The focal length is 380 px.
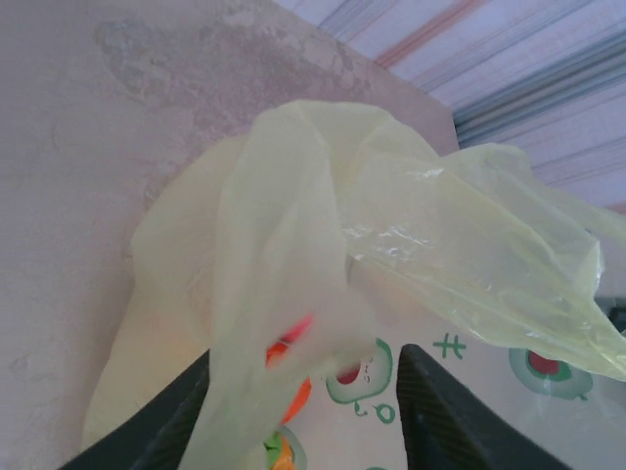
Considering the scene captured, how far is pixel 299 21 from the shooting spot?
495mm

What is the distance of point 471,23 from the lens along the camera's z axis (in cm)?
54.5

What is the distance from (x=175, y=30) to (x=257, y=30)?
4.36 inches

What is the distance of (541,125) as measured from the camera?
0.704 meters

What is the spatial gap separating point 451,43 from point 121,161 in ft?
1.712

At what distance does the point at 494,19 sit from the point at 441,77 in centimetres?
13.6

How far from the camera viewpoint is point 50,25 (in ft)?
0.926

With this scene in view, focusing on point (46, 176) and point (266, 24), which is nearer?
point (46, 176)

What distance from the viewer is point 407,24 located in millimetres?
535

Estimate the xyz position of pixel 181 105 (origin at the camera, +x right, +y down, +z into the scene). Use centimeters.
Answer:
(-11.5, -11.5, 34.3)

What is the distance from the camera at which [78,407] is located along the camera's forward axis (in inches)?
9.42

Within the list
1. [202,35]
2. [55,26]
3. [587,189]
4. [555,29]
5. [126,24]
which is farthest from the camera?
[587,189]

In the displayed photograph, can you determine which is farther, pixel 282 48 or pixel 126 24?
pixel 282 48

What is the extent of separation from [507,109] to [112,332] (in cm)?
77.6

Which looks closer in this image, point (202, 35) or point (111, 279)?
point (111, 279)

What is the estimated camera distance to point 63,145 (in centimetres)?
26.9

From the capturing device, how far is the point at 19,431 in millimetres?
218

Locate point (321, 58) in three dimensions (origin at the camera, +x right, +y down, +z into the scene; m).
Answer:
(0.016, -0.233, 0.509)

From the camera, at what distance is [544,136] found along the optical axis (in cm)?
70.1

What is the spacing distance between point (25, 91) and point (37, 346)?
0.172 m

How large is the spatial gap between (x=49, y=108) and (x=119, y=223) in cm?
9.4

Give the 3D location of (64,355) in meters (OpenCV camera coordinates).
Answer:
(-0.156, 0.079, 0.241)

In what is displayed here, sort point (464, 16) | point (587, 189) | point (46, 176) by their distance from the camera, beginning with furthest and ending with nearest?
point (587, 189)
point (464, 16)
point (46, 176)
